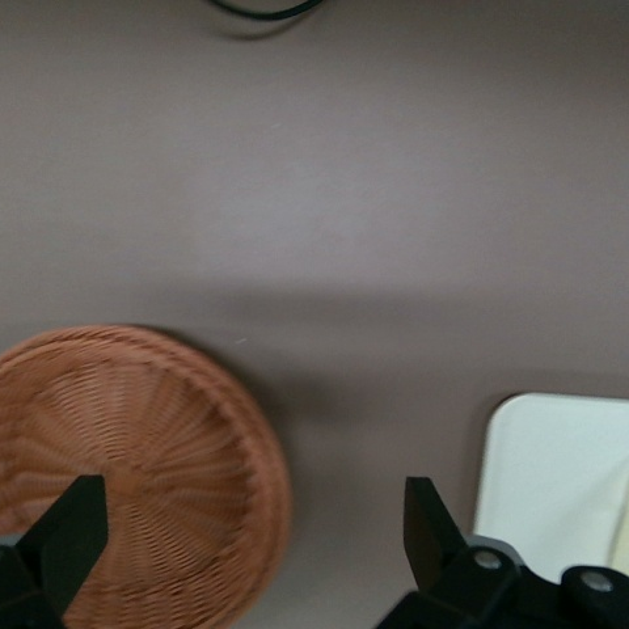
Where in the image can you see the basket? 125,460
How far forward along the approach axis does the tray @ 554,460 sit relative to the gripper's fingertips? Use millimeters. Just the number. 270
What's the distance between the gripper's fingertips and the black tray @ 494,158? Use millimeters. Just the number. Black tray not visible.
